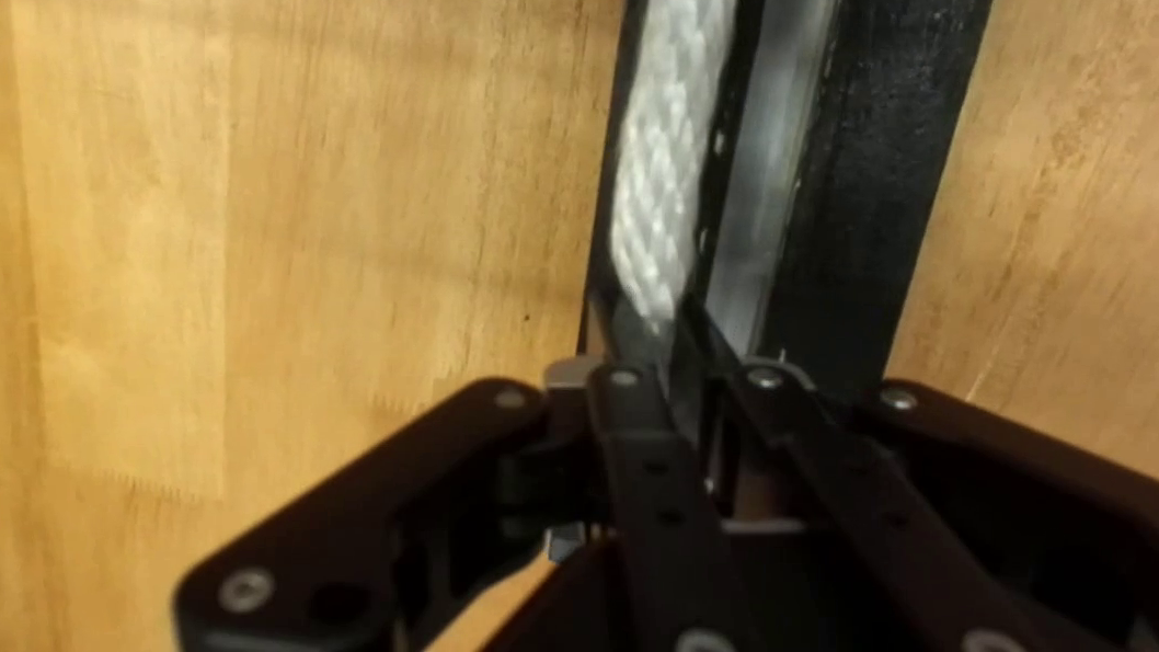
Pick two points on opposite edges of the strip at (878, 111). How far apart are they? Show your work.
Real size ≈ 2.6 cm
Endpoints: (820, 95), (953, 133)
Apparent size = √((953 - 820)² + (133 - 95)²) = 138 px
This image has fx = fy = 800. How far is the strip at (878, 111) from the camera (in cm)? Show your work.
Distance from the camera = focal length × real size / apparent size = 800 × 2.6 / 138 = 15.1 cm
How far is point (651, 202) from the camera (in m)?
0.16
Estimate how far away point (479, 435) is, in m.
0.11
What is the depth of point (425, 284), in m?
0.26
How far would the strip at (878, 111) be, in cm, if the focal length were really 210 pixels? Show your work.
Distance from the camera = focal length × real size / apparent size = 210 × 2.6 / 138 = 4.0 cm
